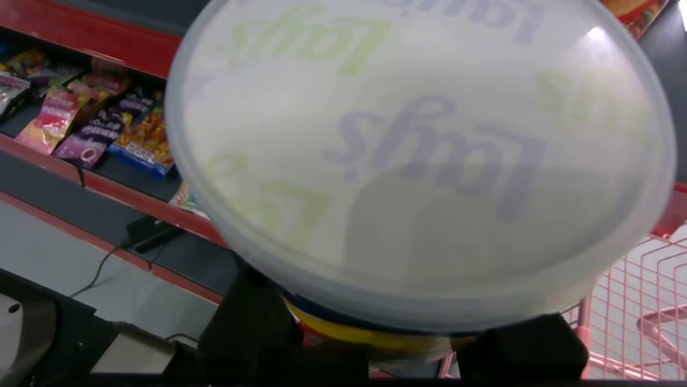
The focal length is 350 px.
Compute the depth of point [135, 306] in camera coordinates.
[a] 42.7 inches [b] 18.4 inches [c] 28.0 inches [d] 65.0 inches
[a]
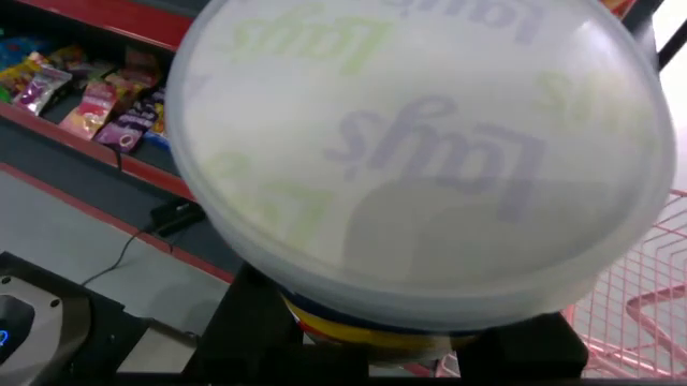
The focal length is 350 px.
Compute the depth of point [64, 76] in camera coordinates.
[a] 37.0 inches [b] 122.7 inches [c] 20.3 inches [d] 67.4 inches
[a]
